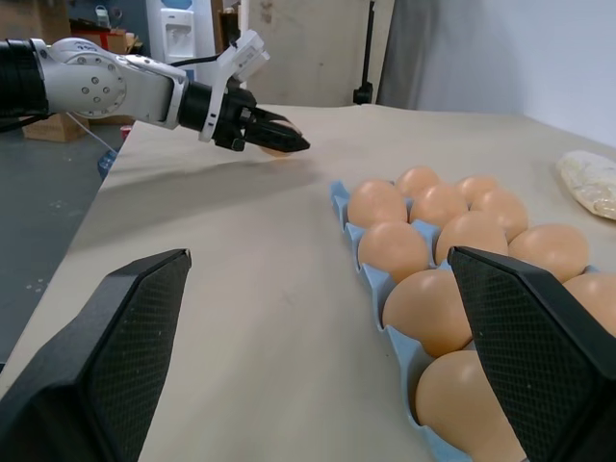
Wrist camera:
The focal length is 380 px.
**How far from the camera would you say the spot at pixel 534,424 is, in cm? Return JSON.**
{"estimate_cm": 6.8}

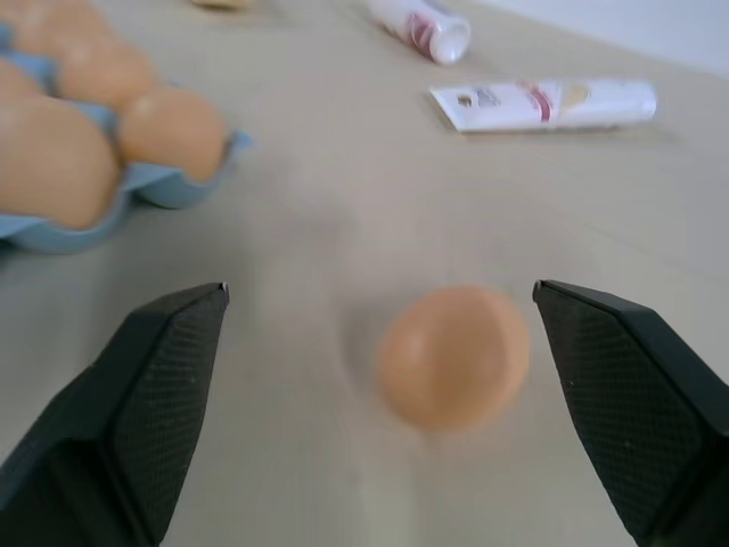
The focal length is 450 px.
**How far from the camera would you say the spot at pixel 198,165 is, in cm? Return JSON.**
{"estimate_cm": 18.1}

